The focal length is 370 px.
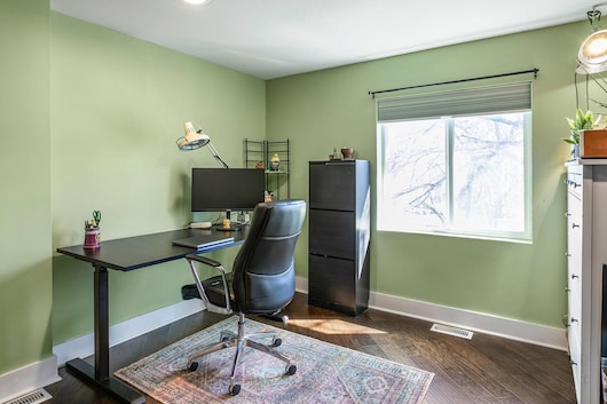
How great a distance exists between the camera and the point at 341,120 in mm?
3669

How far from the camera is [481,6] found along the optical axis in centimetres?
237

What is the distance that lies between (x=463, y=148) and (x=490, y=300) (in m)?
1.26

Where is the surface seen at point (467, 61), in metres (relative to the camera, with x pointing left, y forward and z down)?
(-1.32, 3.02, -1.14)

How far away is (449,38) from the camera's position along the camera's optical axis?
2.92 meters

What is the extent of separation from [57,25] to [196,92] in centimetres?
116

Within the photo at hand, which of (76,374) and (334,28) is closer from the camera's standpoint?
(76,374)

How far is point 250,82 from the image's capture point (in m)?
3.95

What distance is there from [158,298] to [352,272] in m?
1.68

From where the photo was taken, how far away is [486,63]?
2.94m

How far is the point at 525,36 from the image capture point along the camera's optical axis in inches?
110

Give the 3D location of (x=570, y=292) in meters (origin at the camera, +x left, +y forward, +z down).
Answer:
(-1.67, 2.34, 0.57)

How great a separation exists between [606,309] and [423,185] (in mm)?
1800

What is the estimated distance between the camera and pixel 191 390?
2.09m

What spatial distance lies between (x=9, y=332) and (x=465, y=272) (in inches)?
126

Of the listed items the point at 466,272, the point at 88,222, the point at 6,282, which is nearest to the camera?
the point at 6,282

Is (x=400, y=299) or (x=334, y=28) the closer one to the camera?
(x=334, y=28)

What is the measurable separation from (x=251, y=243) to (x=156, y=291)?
1.42m

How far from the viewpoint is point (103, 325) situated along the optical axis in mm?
2116

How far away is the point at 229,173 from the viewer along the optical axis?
3.27 metres

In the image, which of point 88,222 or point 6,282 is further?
point 88,222

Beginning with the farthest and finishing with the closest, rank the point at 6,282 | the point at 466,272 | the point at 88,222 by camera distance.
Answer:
the point at 466,272
the point at 88,222
the point at 6,282

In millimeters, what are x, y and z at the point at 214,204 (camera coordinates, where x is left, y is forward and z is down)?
(780, 3182, 21)
